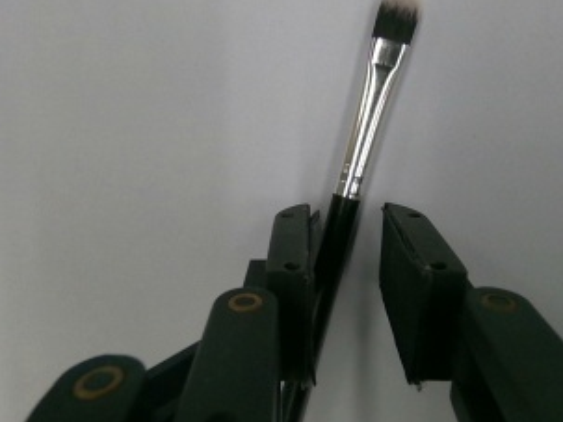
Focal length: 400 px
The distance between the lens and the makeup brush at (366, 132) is 105 mm.
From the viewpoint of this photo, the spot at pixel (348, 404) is 116 mm away.
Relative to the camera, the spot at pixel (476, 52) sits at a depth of 98 mm.
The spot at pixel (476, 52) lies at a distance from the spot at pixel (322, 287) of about 72 mm.
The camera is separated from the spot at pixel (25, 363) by 139 mm.
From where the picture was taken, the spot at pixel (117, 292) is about 129 mm away.
